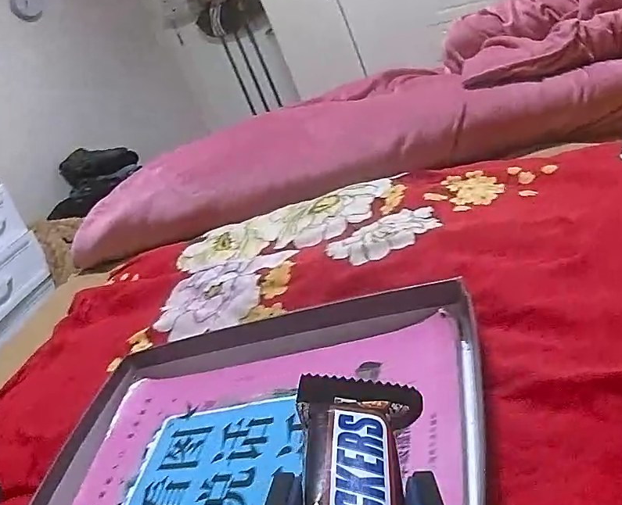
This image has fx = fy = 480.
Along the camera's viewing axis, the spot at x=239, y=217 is 72cm out.
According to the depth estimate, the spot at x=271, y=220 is 64cm from the camera.
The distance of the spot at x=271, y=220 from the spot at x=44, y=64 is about 238cm.
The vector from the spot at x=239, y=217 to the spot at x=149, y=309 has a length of 22cm.
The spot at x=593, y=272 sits 29cm from the camera.
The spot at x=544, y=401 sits 22cm from the camera.
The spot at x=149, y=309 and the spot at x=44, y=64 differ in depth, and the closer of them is the spot at x=149, y=309.
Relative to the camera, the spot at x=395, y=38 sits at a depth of 244cm.
